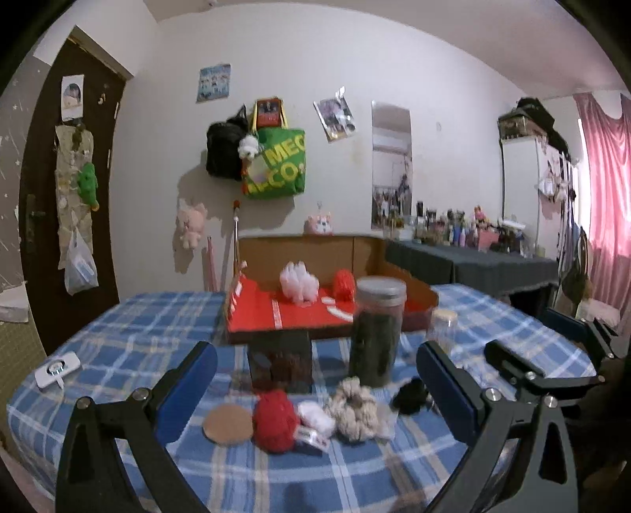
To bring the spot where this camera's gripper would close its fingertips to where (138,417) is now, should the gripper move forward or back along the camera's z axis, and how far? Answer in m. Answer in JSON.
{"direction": "back", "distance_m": 0.081}

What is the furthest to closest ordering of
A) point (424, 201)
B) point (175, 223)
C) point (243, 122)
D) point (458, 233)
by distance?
point (424, 201), point (458, 233), point (175, 223), point (243, 122)

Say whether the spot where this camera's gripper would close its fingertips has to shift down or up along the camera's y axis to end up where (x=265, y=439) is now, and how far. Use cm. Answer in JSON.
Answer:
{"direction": "down", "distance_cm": 11.0}

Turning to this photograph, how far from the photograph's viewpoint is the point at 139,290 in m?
1.33

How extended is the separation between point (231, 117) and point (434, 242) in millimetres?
1415

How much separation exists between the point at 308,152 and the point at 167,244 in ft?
3.40

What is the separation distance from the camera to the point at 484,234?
4.363 feet

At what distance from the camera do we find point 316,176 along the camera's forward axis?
135.9cm

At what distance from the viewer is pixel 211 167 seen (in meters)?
1.12

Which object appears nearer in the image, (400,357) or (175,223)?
(400,357)

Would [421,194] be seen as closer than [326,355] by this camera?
No

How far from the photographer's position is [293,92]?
118.5 cm

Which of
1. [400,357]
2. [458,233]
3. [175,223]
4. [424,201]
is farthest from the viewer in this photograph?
[424,201]

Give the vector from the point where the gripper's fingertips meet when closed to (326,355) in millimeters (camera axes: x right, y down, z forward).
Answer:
(16, 82, 204)

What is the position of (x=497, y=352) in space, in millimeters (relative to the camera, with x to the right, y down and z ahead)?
(123, 54, 124)

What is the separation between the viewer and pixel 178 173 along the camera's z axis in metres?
1.20

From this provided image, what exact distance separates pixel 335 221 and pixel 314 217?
0.14 m

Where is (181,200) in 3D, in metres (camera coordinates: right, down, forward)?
(-0.810, -0.442, 1.249)

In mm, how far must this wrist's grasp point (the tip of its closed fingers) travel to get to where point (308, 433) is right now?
111

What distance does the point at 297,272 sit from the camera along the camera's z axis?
0.51m

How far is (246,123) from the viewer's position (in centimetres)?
112.2

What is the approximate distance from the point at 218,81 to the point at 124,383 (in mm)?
1653

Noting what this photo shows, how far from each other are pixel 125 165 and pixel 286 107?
1.11 metres

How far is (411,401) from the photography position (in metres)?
0.21

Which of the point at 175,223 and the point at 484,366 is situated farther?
the point at 175,223

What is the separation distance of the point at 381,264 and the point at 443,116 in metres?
1.62

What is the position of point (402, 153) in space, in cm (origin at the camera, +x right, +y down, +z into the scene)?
(57.4, -80.6, 140.0)
